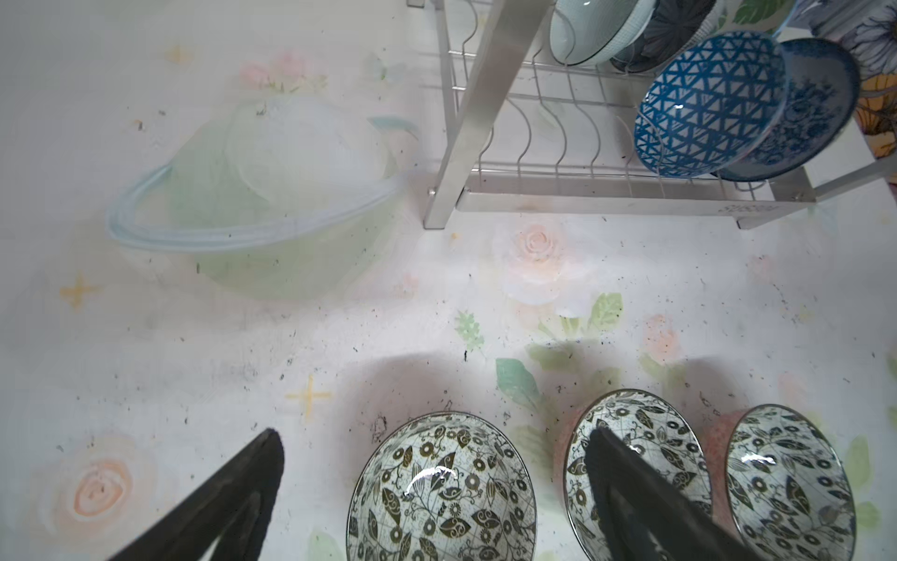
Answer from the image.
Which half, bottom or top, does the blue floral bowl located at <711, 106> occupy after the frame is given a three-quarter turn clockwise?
top
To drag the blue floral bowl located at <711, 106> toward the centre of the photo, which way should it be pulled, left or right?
left
